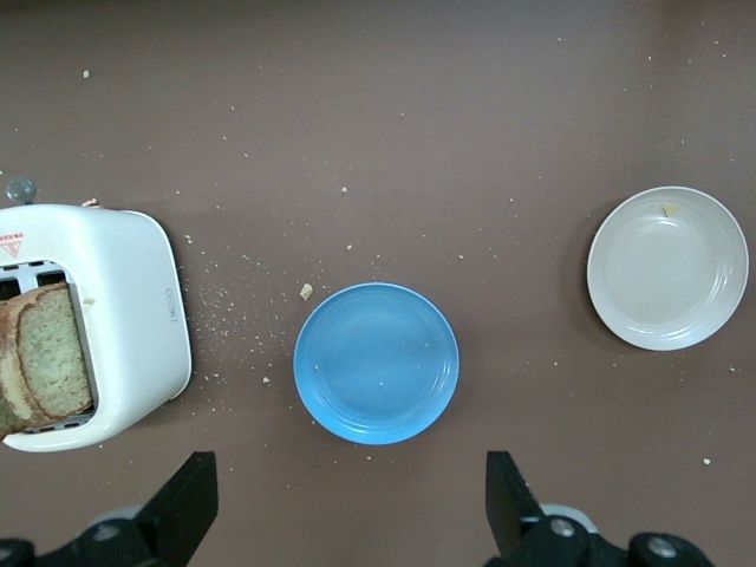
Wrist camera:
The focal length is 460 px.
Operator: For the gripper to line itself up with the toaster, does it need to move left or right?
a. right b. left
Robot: b
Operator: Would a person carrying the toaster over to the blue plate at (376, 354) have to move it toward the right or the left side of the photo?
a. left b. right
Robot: b
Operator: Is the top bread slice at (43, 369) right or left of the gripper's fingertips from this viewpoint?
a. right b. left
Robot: b
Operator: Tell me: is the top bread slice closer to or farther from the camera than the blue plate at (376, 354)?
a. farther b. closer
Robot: b
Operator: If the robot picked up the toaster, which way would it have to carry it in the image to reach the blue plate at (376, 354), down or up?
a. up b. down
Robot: b
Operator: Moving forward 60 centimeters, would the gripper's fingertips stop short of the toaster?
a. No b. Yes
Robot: a
